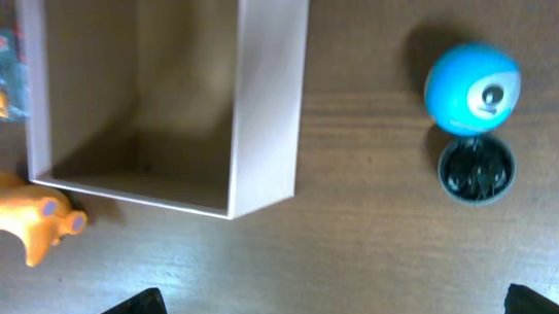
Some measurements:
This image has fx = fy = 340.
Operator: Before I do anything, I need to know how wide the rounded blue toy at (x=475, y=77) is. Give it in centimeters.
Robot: 5.7 centimeters
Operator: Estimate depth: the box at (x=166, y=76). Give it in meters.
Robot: 0.338 meters
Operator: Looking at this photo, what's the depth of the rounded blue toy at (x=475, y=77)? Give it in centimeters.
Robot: 20.2 centimeters
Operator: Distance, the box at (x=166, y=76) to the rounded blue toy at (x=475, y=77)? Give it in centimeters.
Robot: 29.1 centimeters
